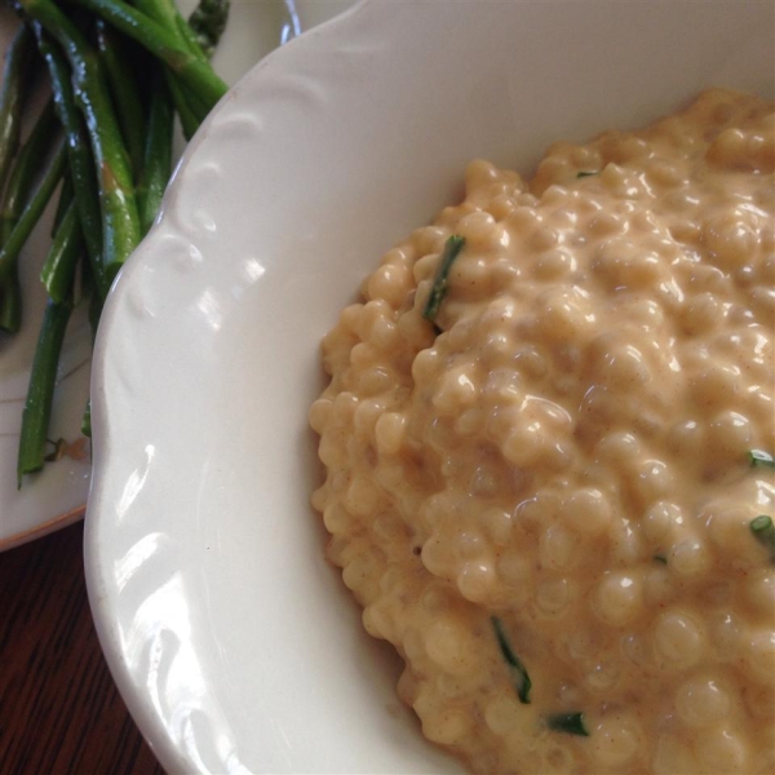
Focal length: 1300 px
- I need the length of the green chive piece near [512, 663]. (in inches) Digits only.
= 0.6
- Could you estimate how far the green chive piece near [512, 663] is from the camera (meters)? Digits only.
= 0.220
